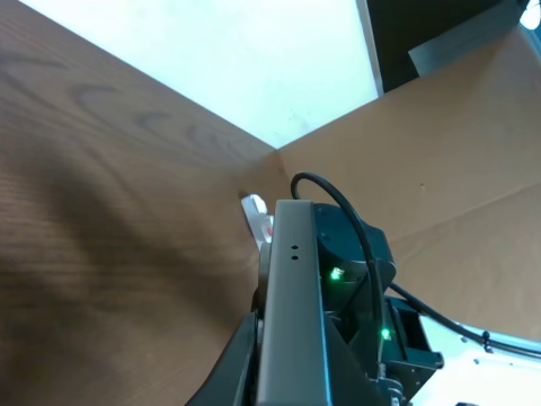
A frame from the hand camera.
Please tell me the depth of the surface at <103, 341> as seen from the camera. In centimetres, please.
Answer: 33 centimetres, roughly.
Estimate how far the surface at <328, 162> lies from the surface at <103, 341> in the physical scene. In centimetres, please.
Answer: Looks like 85 centimetres.
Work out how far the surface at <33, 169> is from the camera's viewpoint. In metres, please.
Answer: It's 0.35 metres away.
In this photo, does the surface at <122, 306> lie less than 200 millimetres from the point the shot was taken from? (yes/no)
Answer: no
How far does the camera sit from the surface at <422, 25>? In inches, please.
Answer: Its depth is about 38 inches.
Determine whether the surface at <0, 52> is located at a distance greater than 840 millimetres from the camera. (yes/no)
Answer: no
